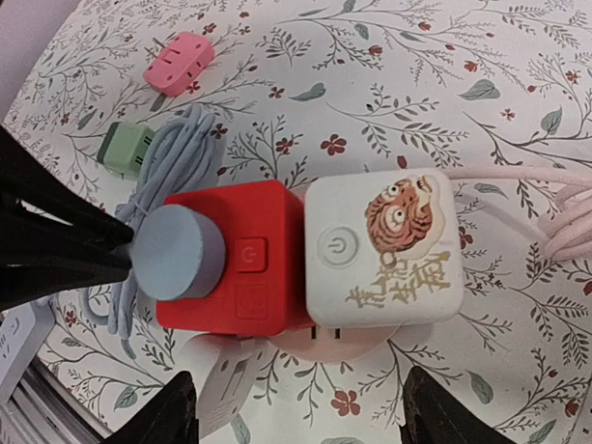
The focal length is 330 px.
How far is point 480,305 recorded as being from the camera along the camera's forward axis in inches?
6.81

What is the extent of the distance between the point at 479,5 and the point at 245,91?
23.2 cm

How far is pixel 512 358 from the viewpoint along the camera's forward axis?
159mm

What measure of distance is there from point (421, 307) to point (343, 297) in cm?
2.7

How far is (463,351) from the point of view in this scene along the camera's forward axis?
16.9cm

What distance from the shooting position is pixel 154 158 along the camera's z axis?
22.1 cm

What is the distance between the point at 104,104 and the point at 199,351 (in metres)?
0.308

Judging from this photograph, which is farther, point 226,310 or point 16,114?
point 16,114

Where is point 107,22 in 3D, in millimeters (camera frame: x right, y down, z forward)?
(-273, -288, 362)

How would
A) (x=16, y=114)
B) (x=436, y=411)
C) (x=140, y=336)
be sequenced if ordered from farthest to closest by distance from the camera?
(x=16, y=114) → (x=140, y=336) → (x=436, y=411)

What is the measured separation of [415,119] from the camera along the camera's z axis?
0.698 ft

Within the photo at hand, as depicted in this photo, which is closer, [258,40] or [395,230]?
[395,230]

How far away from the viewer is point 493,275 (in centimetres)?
17.5

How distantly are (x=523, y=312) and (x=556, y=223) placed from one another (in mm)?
63

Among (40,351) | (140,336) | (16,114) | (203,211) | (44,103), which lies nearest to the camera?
(203,211)

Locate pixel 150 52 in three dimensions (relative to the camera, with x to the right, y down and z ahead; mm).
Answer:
(-161, -187, 306)

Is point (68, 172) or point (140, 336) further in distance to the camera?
point (68, 172)

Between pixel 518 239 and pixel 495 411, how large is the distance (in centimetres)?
10.9

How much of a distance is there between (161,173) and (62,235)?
0.111 metres

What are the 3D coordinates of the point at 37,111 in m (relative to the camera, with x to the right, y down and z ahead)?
(-0.370, -0.157, 0.351)

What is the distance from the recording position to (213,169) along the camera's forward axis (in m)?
0.241

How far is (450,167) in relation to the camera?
19.9 centimetres

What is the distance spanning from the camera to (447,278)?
101 mm
